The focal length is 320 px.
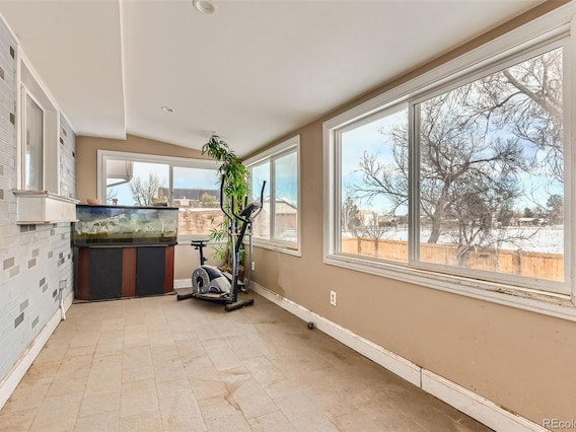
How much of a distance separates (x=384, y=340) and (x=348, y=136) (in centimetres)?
179

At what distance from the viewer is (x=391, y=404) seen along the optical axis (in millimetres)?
1882

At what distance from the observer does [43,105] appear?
10.1 feet

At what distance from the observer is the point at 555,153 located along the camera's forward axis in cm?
156

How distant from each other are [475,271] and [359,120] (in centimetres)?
156

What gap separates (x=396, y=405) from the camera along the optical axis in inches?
73.7

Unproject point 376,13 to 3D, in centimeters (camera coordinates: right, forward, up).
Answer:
(48, 173, 110)

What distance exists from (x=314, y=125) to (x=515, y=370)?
2.59m

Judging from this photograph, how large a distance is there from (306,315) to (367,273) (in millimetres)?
1046

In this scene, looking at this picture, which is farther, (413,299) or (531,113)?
(413,299)

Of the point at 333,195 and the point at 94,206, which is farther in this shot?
the point at 94,206

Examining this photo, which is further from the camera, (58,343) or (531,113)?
(58,343)

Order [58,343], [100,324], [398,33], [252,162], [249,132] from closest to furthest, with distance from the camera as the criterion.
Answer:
[398,33], [58,343], [100,324], [249,132], [252,162]

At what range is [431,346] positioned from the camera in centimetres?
204

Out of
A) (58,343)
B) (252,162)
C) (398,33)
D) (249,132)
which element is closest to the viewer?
(398,33)

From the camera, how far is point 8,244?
1922 mm

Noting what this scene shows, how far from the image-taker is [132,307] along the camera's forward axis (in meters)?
3.83

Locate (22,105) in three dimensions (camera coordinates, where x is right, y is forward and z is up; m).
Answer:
(-1.99, 2.35, 0.82)

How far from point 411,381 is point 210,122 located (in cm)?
331

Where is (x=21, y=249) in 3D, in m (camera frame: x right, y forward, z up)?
(-1.82, 2.15, -0.23)

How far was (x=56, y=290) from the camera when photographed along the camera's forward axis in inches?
125

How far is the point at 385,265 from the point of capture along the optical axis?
2410 mm

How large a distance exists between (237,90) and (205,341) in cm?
226
